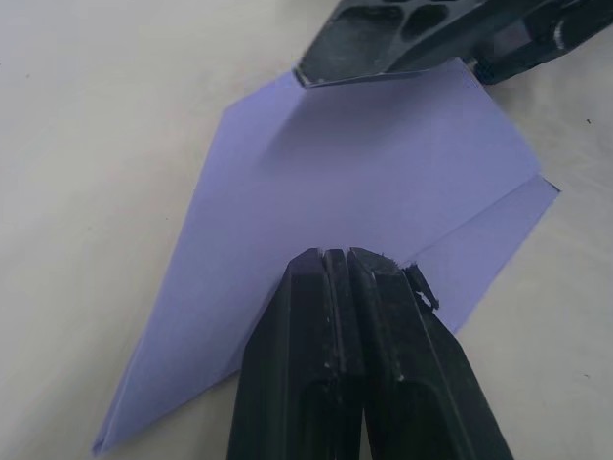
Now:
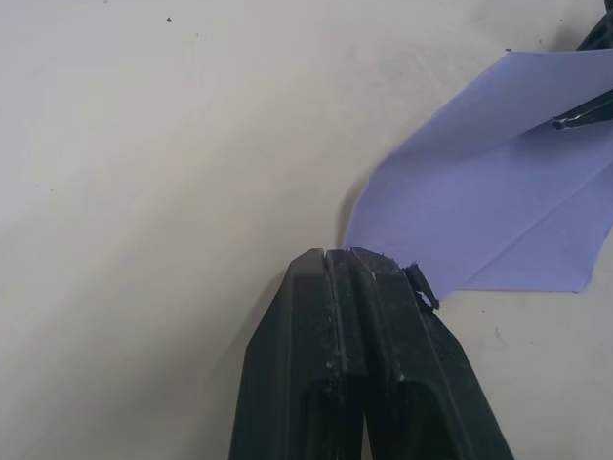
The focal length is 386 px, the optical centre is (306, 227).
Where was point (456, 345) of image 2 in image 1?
on the gripper
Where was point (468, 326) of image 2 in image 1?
hidden
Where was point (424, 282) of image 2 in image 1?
on the gripper
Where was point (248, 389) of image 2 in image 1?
on the gripper
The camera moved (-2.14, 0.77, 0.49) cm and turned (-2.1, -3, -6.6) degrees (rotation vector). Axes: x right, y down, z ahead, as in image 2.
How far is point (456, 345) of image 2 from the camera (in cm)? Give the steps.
In image 1: it moves with the camera, so can't triangulate
Depth ≈ 6.3 cm
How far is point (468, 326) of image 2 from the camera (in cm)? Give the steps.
In image 1: hidden, so can't triangulate
Depth ≈ 10.2 cm
